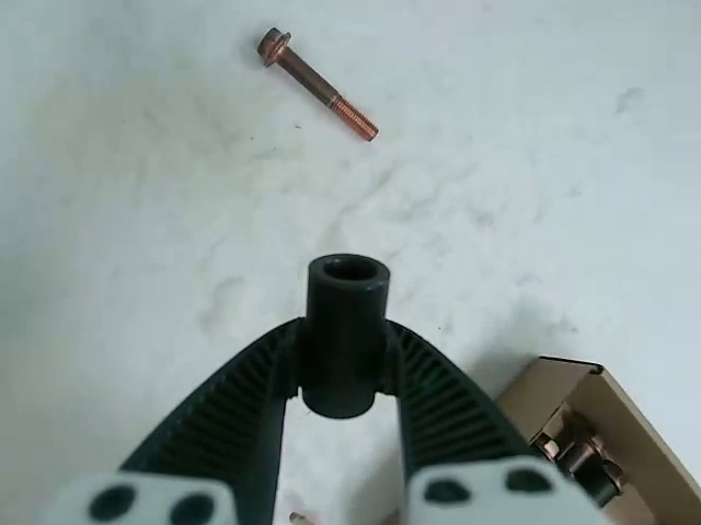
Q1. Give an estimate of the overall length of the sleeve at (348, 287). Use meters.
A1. 0.043m

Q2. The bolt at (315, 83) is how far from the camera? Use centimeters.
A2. 26.1cm

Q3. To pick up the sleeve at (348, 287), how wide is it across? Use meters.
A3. 0.023m

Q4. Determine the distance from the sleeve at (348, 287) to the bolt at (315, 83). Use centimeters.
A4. 17.7cm

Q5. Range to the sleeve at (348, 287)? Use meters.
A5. 0.117m

